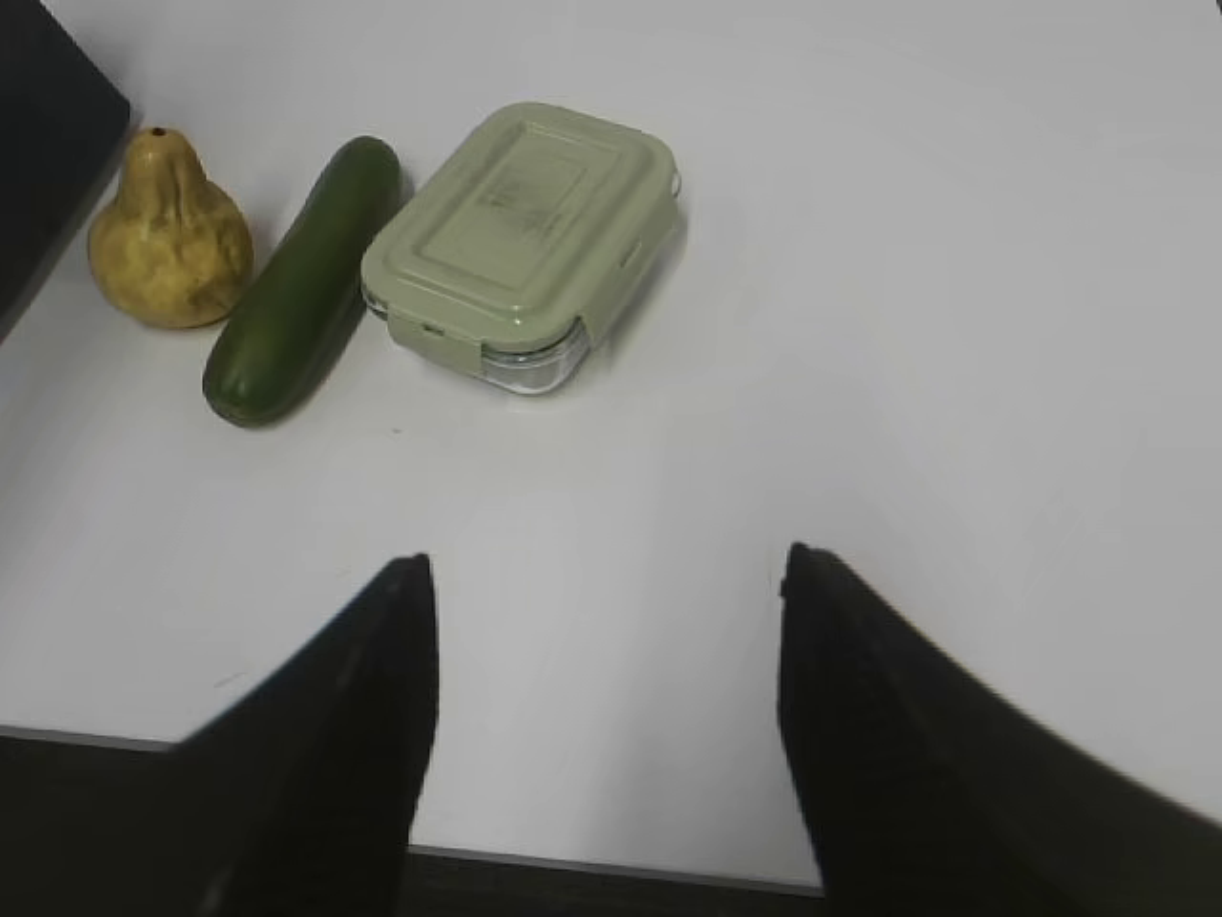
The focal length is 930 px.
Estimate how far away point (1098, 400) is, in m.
0.416
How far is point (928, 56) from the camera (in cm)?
56.0
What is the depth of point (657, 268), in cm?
46.9
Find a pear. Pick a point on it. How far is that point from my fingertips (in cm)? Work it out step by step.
Where the fingertips would meet: at (606, 620), depth ≈ 12.1 cm
Pear: at (170, 237), depth ≈ 41.2 cm
Ahead = object depth − fingertip depth = 41.2 − 12.1 = 29.1 cm
Right of the fingertips ≈ -19.3 cm
Down from the fingertips ≈ -10.7 cm
Distance = √(ahead² + right² + down²) = √(29.1² + (-19.3)² + (-10.7)²) = 36.5 cm
